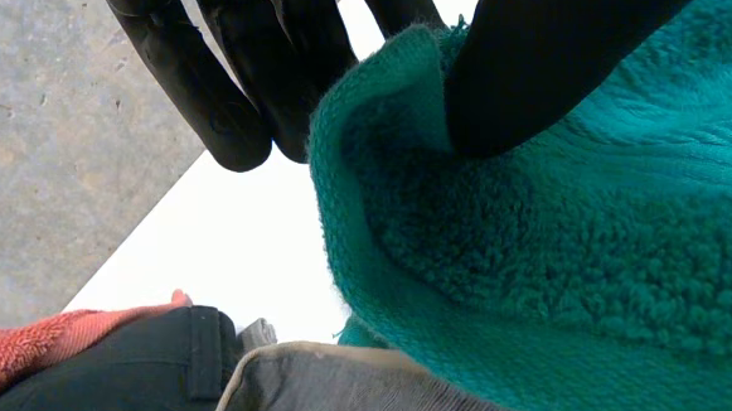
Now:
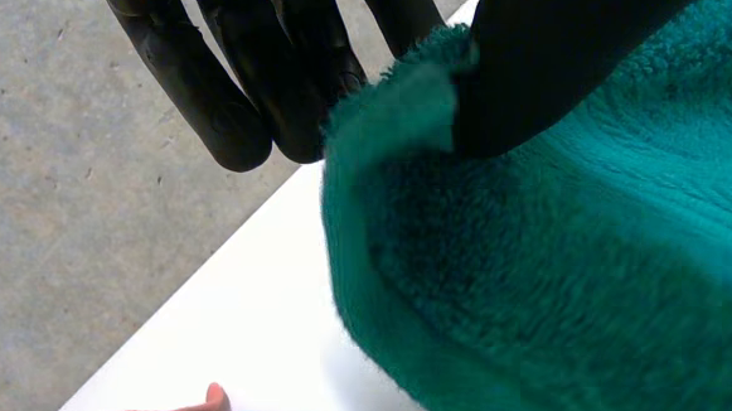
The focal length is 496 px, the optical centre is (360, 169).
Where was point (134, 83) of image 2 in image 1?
[78, 3]
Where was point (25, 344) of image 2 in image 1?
[2, 271]
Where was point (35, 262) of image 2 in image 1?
[0, 192]
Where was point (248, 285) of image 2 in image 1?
[214, 202]
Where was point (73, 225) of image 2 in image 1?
[34, 152]
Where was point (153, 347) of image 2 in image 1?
[127, 267]
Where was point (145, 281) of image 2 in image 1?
[115, 206]
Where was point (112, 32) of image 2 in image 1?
out of view
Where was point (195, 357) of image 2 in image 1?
[166, 271]
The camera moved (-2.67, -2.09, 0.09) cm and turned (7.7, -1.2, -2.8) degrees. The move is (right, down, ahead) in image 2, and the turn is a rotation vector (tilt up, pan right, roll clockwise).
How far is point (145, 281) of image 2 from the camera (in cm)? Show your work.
In image 1: (115, 206)
Lens distortion: small
Without the rotation = (115, 206) rotated by (-7.7, 1.2, 2.8) degrees = (120, 261)
Shift in x = 120 - 145 = -25 px
Pixels from centre = 120 - 360 = -240 px
Depth = (focal length * move right - pixels from centre * move ahead) / shift = (496 * (-2.67) - (-240) * 0.09) / (-25) = (-1324.32 - (-21.6)) / (-25) = -1302.72 / (-25) = 52.1 cm
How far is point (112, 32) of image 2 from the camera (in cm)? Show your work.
In image 1: out of view, so can't triangulate
Depth by eye: about 46.6 cm
